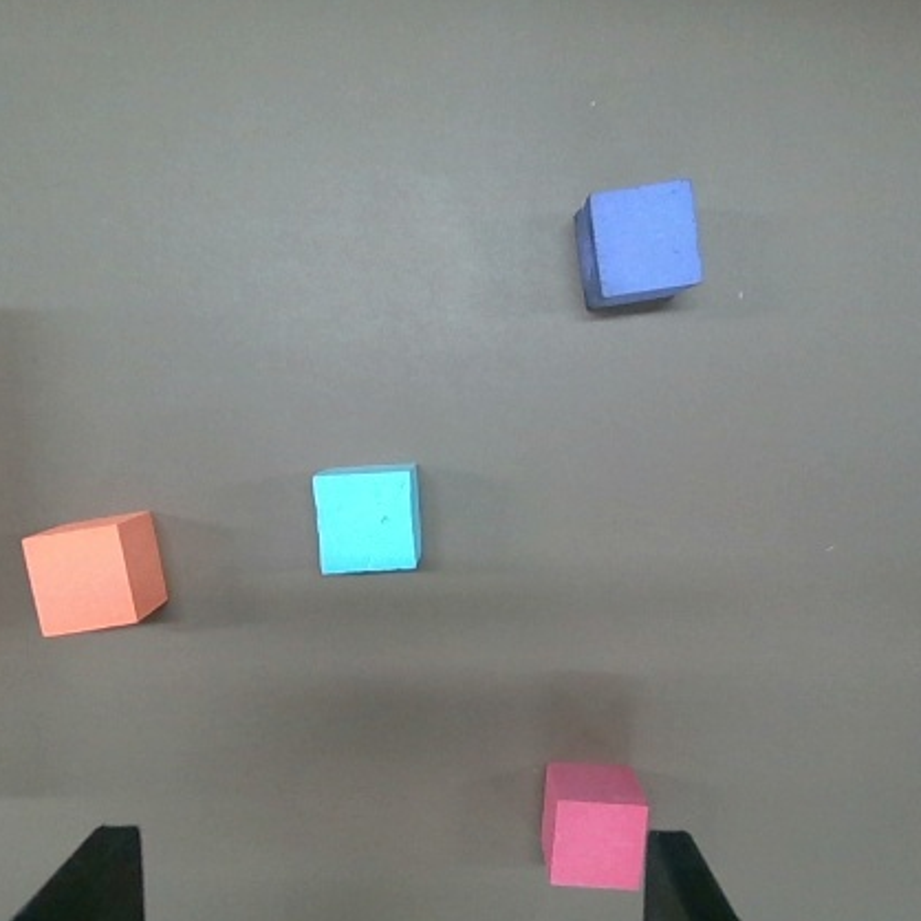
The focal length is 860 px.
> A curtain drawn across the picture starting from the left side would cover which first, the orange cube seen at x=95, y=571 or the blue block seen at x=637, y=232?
The orange cube.
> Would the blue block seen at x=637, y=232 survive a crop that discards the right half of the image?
No.
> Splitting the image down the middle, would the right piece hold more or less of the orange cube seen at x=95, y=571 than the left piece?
Less.
